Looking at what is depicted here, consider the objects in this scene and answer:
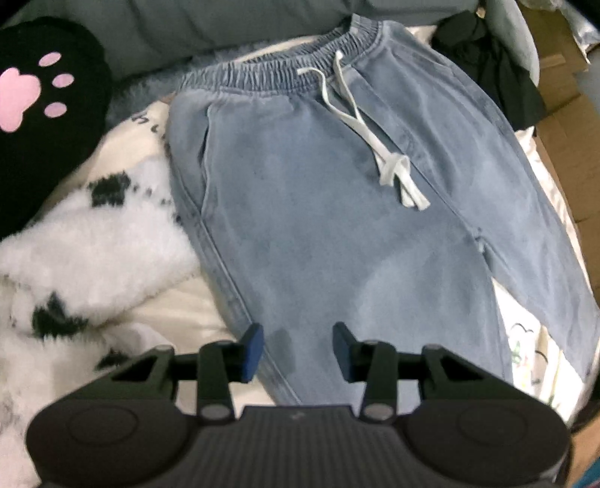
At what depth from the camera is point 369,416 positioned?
60 mm

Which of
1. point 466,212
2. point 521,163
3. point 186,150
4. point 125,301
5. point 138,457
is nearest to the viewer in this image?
point 138,457

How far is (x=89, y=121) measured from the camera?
0.152 m

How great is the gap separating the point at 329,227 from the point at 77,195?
0.778ft

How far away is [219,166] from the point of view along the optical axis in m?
0.224

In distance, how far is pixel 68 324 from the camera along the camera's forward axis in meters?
0.149

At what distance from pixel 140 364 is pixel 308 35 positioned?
0.453 meters

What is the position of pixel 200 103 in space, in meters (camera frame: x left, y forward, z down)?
(0.089, 0.213, -0.152)

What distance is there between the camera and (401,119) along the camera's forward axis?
0.970 feet

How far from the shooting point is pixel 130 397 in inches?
2.43

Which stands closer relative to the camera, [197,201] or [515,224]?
[197,201]

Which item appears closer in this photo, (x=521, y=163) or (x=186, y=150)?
(x=186, y=150)

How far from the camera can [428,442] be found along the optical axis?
1.89 inches

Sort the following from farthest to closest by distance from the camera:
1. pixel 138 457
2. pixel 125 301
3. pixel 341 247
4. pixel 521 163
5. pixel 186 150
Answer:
pixel 521 163
pixel 341 247
pixel 186 150
pixel 125 301
pixel 138 457

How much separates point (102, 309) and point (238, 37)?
1.141 feet

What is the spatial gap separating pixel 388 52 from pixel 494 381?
0.441 m

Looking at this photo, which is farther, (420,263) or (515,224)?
(515,224)

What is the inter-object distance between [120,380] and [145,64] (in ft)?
1.106

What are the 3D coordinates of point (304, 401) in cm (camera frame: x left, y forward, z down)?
(-0.6, 23.6, 12.0)

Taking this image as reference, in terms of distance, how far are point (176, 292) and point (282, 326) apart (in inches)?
3.64

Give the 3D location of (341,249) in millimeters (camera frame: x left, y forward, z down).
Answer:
(-41, 258, -19)

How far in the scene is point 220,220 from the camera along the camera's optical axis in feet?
0.709

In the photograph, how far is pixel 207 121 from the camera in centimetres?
21.5
